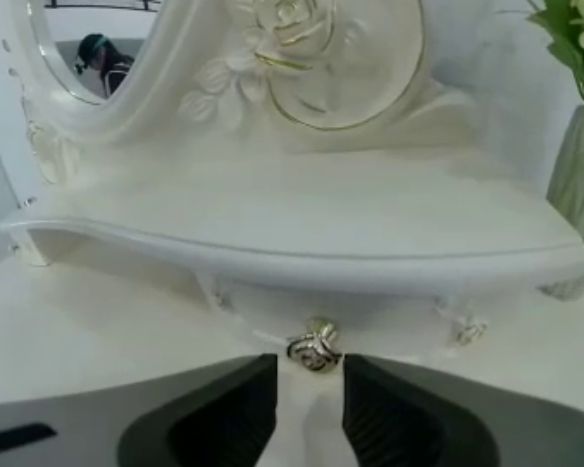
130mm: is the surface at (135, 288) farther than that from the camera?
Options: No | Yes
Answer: Yes
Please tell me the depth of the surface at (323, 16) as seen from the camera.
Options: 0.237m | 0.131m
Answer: 0.131m
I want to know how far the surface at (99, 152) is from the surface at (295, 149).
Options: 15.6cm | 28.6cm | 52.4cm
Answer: 28.6cm
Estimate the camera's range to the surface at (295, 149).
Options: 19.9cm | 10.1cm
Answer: 19.9cm
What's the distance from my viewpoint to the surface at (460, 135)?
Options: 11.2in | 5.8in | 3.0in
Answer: 5.8in
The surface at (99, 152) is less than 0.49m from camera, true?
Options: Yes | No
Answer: Yes
